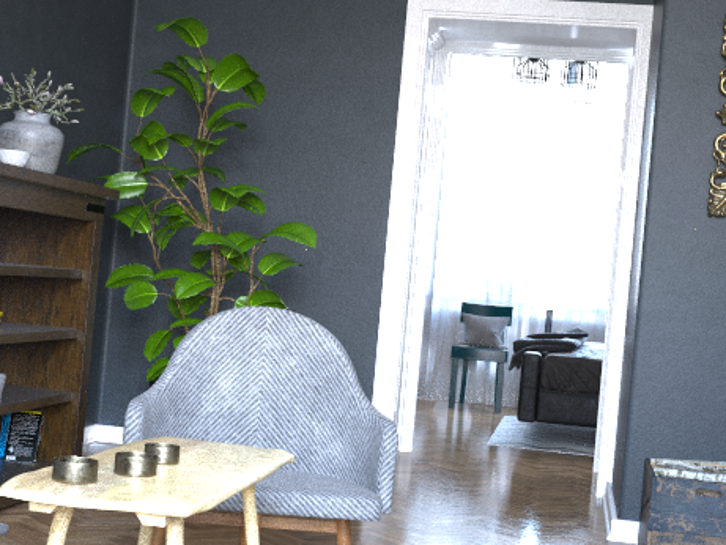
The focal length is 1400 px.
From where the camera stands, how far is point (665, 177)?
535 centimetres

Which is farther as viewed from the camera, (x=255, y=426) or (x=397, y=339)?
(x=397, y=339)

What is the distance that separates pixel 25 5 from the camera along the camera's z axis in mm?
5575

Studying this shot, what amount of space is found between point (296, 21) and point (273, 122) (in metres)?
0.50

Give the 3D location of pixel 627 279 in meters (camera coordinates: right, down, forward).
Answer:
(1.21, 0.03, 6.45)

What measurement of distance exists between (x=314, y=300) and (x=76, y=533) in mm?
2403

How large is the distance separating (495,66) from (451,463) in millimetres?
4740

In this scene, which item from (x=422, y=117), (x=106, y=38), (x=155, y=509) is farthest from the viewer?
(x=422, y=117)

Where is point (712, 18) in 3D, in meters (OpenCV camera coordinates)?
(1.33, -0.97, 5.34)

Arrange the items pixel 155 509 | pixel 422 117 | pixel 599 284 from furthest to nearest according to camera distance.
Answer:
pixel 599 284
pixel 422 117
pixel 155 509

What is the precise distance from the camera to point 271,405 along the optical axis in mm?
3550

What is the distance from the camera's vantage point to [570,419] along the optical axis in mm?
8218

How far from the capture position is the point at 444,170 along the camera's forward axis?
440 inches

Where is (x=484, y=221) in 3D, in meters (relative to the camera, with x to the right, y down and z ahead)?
(0.96, -0.41, 11.09)

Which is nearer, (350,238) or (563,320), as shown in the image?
(350,238)

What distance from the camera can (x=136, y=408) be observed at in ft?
10.6

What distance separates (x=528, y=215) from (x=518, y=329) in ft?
2.98

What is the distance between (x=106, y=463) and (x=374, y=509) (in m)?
0.95

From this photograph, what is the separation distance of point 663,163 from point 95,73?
8.72ft

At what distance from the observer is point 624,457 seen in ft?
17.6

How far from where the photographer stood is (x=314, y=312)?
670 centimetres

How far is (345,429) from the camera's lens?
3468mm

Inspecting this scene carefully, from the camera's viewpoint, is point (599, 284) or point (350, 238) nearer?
point (350, 238)
